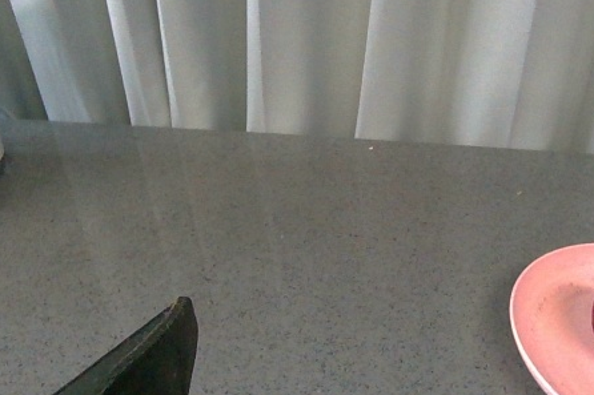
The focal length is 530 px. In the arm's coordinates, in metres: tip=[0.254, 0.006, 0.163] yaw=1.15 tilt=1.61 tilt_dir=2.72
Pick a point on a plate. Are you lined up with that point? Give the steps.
Plate: pixel (553, 294)
Spot straight below the gripper: below the picture
Gap right in the picture ≈ 0.167 m
Gap up in the picture ≈ 0.290 m
Picture right, in the arm's axes = (cos(yaw), sin(yaw)) = (cos(1.15), sin(1.15)) = (0.408, 0.913)
Picture up, in the arm's axes = (-sin(yaw), cos(yaw)) = (-0.913, 0.408)
Move = gap right * picture right + gap up * picture up = 0.167 * (0.408, 0.913) + 0.290 * (-0.913, 0.408) = (-0.197, 0.271) m
Goal = tip + move = (0.254, 0.006) + (-0.197, 0.271) = (0.057, 0.277) m
Distance to move = sqrt((-0.197)^2 + 0.271^2) = 0.335 m
Lined up (within 0.02 m)? 0.335 >= 0.02, so no
